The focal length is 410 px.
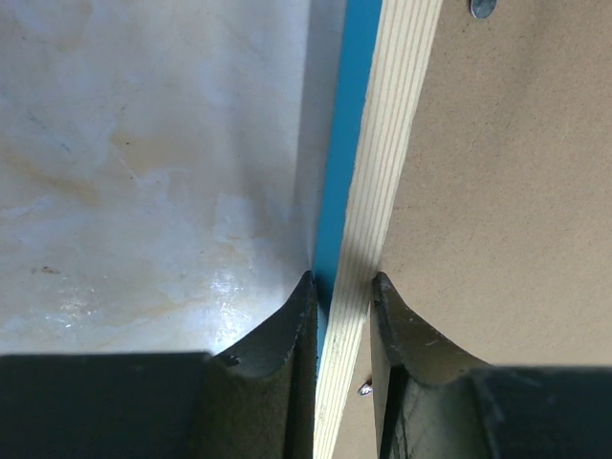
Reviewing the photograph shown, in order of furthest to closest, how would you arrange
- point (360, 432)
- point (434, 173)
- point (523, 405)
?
point (360, 432), point (434, 173), point (523, 405)

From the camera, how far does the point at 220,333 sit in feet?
0.522

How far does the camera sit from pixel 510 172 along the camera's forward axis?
144 millimetres

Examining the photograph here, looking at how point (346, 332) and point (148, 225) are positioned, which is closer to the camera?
point (148, 225)

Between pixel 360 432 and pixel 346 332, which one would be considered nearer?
pixel 346 332

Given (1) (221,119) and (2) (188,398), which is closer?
(2) (188,398)

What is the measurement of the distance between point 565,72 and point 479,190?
4.7cm

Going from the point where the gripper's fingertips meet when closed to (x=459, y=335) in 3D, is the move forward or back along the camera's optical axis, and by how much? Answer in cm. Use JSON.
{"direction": "forward", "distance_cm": 4.6}

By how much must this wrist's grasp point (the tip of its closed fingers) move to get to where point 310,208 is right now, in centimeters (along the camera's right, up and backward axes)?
(-1.3, 2.6, 1.1)

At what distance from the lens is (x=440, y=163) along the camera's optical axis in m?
0.133

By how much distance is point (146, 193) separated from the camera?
119 millimetres

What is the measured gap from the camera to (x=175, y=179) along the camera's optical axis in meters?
0.119

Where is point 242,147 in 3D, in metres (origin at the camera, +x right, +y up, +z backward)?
(-0.018, 0.023, -0.119)

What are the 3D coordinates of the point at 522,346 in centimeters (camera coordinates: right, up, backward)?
(12.2, -6.6, -22.1)

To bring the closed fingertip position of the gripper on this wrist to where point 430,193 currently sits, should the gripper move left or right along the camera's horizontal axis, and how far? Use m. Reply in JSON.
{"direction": "right", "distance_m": 0.028}

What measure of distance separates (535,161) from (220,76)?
0.114m

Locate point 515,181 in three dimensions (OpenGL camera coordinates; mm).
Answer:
(78, 18, -147)

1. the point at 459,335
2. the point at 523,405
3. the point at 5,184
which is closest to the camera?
the point at 523,405

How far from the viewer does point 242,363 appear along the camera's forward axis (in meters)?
0.073

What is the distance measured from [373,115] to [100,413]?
9.8cm

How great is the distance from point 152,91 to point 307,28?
4.1 cm

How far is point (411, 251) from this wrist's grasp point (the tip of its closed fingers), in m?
0.027

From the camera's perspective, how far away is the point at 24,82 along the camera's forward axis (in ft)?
0.318

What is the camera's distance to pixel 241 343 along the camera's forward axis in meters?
0.086

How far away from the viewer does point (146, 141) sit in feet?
0.364

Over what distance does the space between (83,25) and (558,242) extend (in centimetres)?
18.8

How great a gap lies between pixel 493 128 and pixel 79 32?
0.117m
